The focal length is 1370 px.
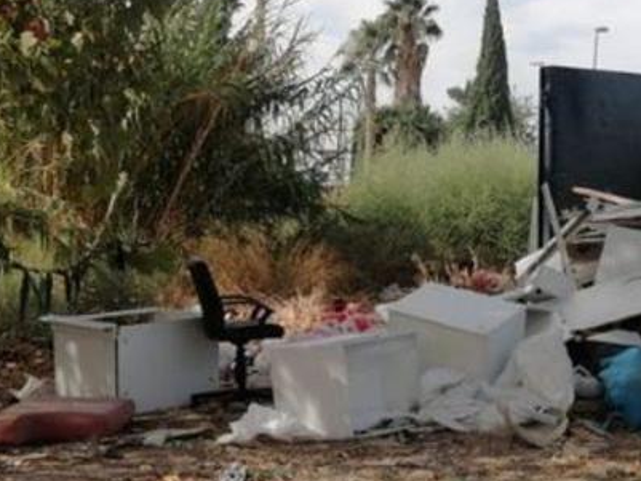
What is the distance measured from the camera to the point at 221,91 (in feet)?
38.6

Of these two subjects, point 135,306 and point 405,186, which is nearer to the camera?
point 135,306

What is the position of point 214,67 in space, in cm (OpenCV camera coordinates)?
(-89, -148, 1190)

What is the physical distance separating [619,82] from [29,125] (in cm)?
420

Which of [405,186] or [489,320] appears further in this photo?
[405,186]

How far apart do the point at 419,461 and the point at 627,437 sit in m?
1.12

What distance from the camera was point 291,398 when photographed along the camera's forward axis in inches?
271

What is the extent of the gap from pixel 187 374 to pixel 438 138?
1013 centimetres

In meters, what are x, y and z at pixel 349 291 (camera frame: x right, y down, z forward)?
(0.27, 0.46, 12.51)

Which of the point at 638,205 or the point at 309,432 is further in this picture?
the point at 638,205

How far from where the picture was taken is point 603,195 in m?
8.85

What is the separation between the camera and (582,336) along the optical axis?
753 centimetres

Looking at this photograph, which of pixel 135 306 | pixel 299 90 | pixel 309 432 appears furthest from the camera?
pixel 299 90

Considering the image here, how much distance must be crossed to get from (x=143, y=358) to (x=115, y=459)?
1.37 meters

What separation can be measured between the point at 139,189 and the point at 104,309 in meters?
1.30

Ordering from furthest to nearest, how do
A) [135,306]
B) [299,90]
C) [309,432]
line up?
[299,90] → [135,306] → [309,432]

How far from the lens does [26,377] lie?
9.46 meters

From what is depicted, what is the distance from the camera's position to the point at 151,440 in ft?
23.0

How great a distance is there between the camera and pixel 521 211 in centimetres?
1447

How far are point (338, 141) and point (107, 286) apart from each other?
11.2 feet

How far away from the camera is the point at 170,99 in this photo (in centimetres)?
1151

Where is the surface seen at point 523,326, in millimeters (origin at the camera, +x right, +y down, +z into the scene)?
(1136, 483, 7603)

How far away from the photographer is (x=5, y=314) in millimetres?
10388
